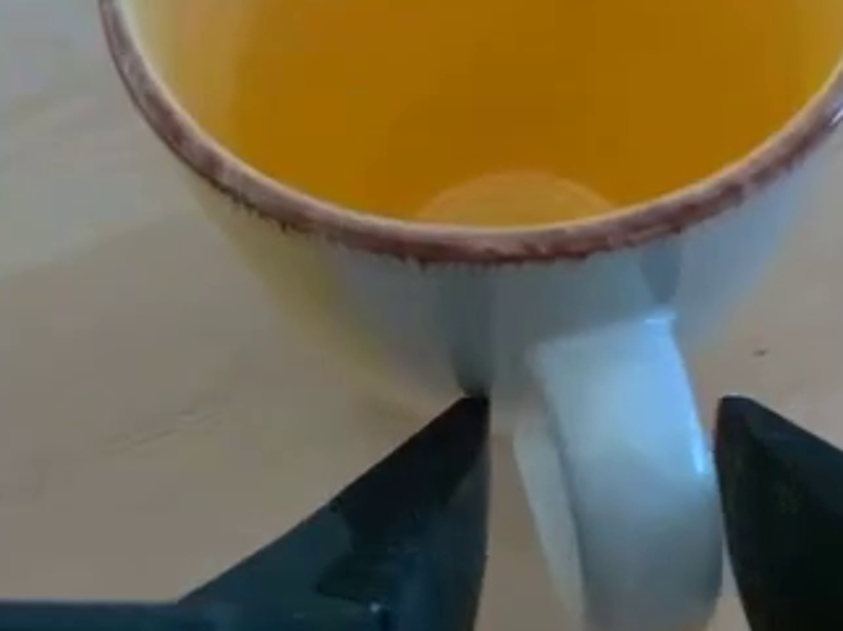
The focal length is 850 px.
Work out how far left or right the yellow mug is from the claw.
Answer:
left 14 mm
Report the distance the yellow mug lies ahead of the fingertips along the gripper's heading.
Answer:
43 mm
